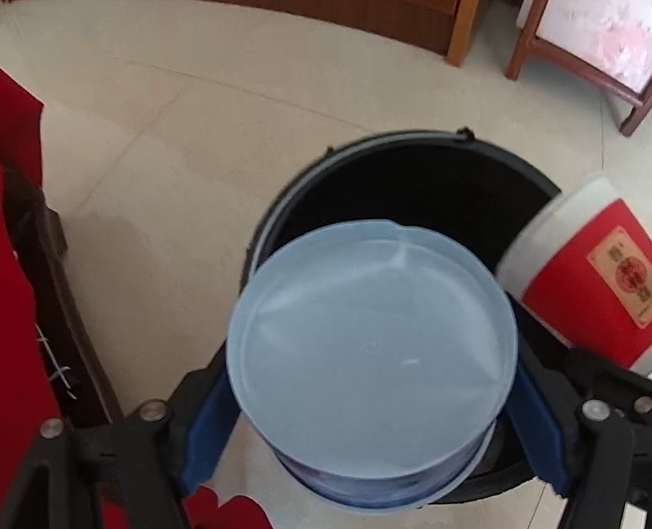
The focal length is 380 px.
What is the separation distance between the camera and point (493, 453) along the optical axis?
0.186m

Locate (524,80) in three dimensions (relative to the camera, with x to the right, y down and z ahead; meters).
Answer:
(0.403, -0.379, 0.642)

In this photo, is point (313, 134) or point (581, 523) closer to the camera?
point (581, 523)

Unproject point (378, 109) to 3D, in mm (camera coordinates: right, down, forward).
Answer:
(85, -262, 604)

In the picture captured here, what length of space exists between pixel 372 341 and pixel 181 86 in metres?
0.738

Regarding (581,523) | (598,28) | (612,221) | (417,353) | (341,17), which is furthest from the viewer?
(341,17)

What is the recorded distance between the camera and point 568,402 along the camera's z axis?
0.069m

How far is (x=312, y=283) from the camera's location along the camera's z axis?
9.4 centimetres

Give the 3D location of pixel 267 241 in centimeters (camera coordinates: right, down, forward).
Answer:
(-3.6, -1.4, 23.1)

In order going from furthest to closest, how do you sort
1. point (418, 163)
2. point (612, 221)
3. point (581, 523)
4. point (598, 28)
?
point (598, 28), point (418, 163), point (612, 221), point (581, 523)

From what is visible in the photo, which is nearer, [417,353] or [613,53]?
[417,353]

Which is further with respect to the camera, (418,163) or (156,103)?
(156,103)

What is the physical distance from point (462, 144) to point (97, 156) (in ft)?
2.072

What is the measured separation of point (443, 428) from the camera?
0.071m

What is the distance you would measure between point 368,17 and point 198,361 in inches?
27.71

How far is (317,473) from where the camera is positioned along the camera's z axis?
0.233 ft

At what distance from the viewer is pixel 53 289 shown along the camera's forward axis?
379mm

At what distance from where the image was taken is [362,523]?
0.362 metres

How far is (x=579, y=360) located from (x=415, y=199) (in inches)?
8.35

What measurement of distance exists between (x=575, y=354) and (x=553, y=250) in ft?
0.151

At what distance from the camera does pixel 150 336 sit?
1.508 feet

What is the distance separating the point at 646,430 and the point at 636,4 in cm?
73.1

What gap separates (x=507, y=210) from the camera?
28.3 centimetres
